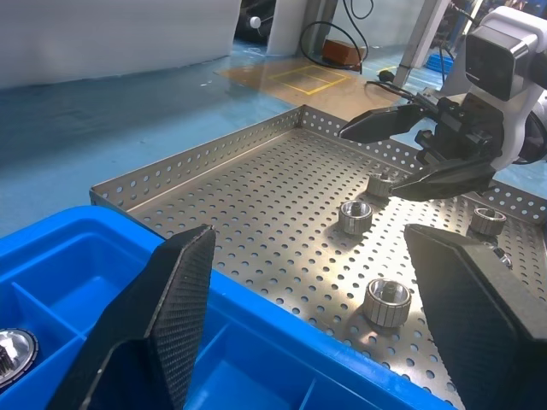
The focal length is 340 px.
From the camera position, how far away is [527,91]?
0.756ft

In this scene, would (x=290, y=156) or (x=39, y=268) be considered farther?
(x=290, y=156)

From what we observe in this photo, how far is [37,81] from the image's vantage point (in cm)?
49.2

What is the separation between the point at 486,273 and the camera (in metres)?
0.07

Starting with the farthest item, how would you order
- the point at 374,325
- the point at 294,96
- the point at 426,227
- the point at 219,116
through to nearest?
1. the point at 294,96
2. the point at 219,116
3. the point at 374,325
4. the point at 426,227

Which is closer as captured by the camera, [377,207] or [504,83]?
[504,83]

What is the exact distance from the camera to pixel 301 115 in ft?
1.88

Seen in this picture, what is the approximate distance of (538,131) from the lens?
26.6 cm

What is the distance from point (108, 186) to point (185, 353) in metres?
0.27

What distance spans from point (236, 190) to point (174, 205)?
74mm

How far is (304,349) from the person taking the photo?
16.9cm

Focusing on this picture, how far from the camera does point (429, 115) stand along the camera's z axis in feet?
0.92

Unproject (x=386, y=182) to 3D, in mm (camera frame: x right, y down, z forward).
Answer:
(141, -34, 416)

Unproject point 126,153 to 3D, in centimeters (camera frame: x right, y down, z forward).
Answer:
(-17.8, -6.8, 39.7)

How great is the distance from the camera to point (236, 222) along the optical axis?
33.1cm

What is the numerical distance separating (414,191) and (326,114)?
1.142 feet

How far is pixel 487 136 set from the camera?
0.25 m

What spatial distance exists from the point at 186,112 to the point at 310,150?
21.0cm

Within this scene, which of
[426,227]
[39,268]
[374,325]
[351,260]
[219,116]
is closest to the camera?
[426,227]

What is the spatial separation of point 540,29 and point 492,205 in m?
0.30

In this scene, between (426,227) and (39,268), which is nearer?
(426,227)

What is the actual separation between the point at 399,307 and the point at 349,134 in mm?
143

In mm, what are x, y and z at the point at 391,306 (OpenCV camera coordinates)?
(89, 73, 252)
